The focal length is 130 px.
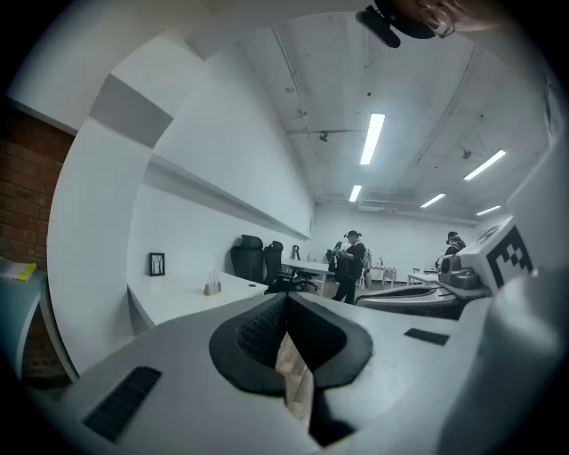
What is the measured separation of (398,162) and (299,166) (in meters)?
2.433

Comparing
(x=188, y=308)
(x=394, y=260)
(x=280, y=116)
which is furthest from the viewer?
(x=394, y=260)

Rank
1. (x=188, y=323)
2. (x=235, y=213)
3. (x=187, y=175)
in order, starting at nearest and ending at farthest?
(x=188, y=323) → (x=187, y=175) → (x=235, y=213)

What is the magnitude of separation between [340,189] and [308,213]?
1.353 meters

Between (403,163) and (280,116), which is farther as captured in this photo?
(403,163)

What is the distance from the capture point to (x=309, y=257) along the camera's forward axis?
4897 mm

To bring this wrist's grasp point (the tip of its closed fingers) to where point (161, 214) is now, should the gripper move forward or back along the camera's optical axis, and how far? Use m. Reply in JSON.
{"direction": "forward", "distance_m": 0.605}

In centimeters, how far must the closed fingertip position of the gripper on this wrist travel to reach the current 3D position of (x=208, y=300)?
70.3

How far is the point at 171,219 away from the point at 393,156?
3887 mm

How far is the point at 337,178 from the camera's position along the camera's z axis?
3.516 m

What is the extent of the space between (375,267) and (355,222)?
5.943 ft

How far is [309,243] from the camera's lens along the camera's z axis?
498.7 centimetres

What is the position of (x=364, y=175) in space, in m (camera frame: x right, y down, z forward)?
(2.139, -1.385, 3.242)

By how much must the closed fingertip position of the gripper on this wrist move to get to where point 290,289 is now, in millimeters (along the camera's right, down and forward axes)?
(53, 847, 1680)

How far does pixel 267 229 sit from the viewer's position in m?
2.190

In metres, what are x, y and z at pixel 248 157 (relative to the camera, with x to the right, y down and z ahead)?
(-0.406, -0.740, 1.330)

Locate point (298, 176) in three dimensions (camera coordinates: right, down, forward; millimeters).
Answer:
(294, -1188, 3082)

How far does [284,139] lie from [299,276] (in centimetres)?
307.3

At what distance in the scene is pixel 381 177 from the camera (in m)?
3.138

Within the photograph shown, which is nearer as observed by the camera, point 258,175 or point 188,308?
point 188,308

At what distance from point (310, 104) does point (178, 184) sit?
200.1 centimetres

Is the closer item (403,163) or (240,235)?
(240,235)

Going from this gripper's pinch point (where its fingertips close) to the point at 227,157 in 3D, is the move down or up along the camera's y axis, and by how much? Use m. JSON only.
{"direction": "up", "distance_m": 0.657}

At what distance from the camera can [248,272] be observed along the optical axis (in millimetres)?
1480

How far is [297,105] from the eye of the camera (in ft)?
5.220

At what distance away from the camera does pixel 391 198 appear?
3.926m

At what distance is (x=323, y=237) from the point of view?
16.166 ft
